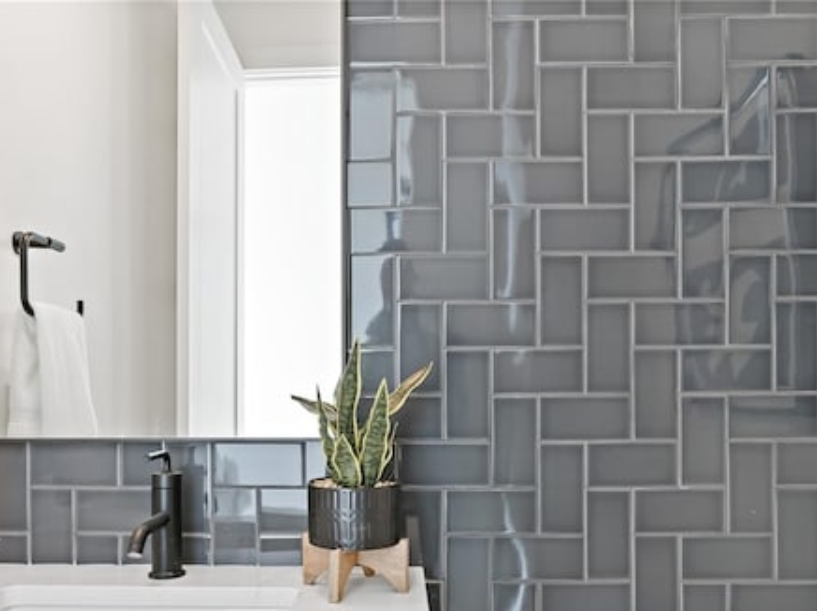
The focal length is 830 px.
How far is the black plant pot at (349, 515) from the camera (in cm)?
112.9
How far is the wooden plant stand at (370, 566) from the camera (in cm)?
116.3
